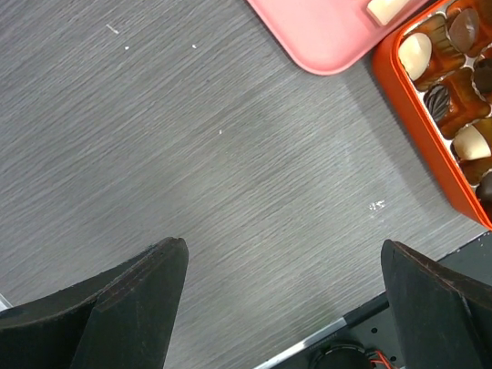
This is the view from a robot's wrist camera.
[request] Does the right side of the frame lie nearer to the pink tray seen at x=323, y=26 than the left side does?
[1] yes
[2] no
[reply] [1] yes
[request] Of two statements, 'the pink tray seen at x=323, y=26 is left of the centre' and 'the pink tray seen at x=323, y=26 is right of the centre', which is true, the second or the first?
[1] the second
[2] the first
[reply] [1] the second
